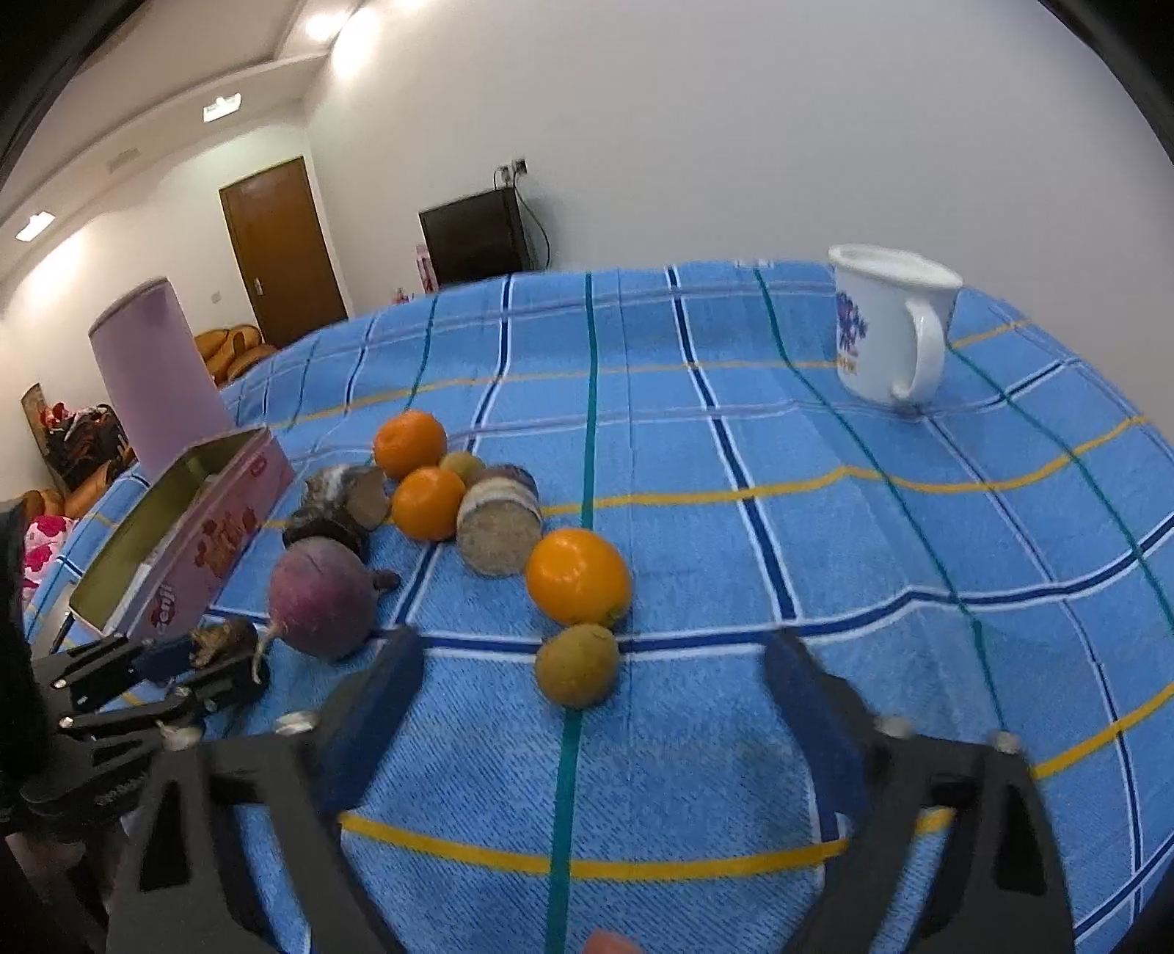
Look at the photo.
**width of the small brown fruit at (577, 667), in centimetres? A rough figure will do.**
3 cm

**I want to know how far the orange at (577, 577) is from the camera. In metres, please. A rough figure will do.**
0.15 m

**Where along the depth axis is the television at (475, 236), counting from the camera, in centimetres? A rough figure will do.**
169 cm

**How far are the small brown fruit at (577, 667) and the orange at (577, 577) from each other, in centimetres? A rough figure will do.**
3 cm

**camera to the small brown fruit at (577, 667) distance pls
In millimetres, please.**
132 mm

